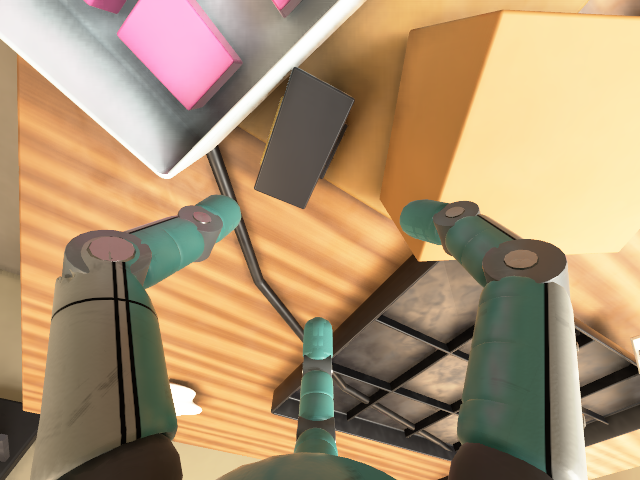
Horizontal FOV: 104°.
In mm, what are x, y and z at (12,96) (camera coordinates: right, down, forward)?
(-1077, -503, 885)

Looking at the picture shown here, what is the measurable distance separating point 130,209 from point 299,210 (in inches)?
8.20

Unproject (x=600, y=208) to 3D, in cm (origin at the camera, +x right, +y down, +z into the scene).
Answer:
(20.6, -2.3, 18.6)

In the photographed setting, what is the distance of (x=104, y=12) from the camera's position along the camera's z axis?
0.199 m

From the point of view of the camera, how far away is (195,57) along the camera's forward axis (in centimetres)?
18.5

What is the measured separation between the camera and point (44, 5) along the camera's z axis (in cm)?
17.8

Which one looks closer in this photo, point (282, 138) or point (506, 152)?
point (506, 152)

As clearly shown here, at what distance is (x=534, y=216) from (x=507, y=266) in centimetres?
16.1

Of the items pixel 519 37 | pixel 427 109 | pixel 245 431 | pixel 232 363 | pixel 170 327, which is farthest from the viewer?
pixel 245 431

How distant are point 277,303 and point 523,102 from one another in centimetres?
35.0

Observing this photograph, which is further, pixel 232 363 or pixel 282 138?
pixel 232 363

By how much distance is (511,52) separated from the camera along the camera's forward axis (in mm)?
123

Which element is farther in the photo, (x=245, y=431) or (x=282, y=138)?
(x=245, y=431)

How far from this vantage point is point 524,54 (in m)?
0.124

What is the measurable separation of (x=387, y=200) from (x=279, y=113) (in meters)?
0.133

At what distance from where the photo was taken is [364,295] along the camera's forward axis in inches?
15.54

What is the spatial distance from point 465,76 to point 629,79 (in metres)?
0.087

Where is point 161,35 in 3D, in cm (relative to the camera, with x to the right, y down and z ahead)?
(-11.2, -14.4, 17.8)

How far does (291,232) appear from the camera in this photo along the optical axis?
33.1 cm

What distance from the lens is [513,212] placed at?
0.181m

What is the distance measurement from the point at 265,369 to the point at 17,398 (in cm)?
129.1

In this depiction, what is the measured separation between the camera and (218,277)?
1.222 ft

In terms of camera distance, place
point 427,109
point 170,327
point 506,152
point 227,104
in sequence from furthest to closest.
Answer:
point 170,327 > point 227,104 > point 427,109 > point 506,152
